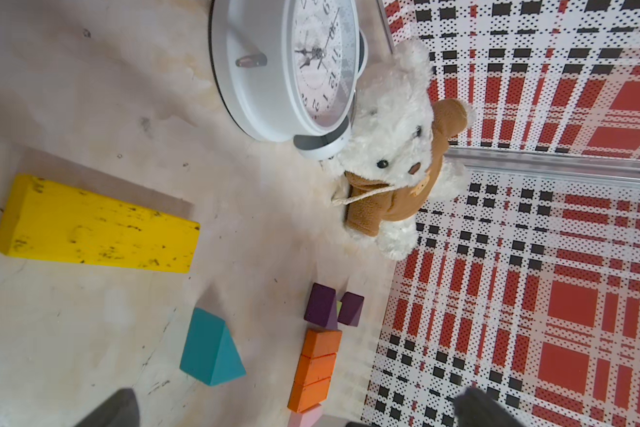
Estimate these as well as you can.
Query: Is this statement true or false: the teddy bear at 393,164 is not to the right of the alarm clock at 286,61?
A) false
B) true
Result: A
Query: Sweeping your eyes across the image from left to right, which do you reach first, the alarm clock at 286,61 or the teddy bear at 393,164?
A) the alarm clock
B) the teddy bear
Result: A
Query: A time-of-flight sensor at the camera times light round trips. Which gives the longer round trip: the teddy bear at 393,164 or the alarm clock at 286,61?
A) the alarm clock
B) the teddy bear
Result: B
